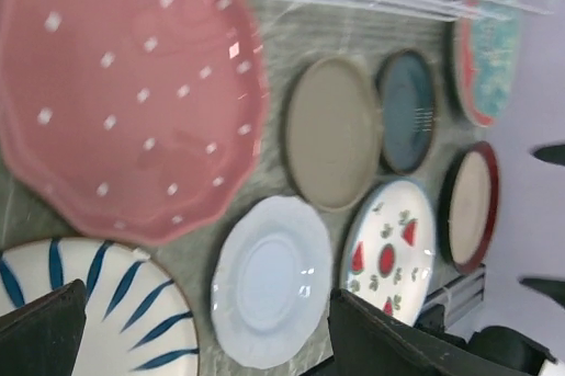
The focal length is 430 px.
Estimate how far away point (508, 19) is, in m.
0.633
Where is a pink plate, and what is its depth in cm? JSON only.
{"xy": [123, 84], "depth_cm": 26.0}
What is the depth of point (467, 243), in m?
0.676
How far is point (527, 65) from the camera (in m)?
0.658
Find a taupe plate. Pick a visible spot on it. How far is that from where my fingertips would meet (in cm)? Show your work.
Where the fingertips would meet: pixel (206, 295), depth ≈ 14.9 cm
Taupe plate: pixel (332, 126), depth ≈ 40.8 cm
Forward = object depth - fingertip depth = 40.8 - 14.9 = 25.9 cm
Right of the fingertips ≈ 11.0 cm
Down from the fingertips ≈ -12.9 cm
Total distance = sqrt(forward^2 + right^2 + down^2) = sqrt(25.9^2 + 11.0^2 + (-12.9)^2) = 31.0 cm
